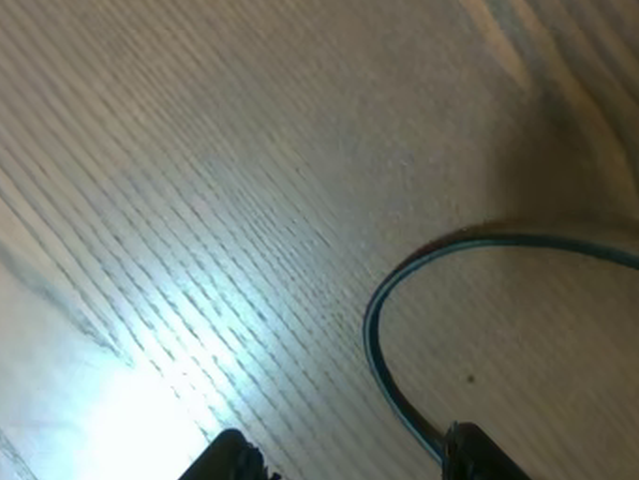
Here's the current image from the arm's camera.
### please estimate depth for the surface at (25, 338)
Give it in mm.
Around 246 millimeters.

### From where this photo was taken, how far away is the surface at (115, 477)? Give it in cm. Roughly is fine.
Roughly 25 centimeters from the viewpoint.

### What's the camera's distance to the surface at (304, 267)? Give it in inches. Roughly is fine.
9 inches from the camera.

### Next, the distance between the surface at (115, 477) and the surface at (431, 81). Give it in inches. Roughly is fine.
8 inches

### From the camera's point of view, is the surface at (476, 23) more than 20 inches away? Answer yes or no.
no

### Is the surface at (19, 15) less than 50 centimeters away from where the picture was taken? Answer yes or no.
yes

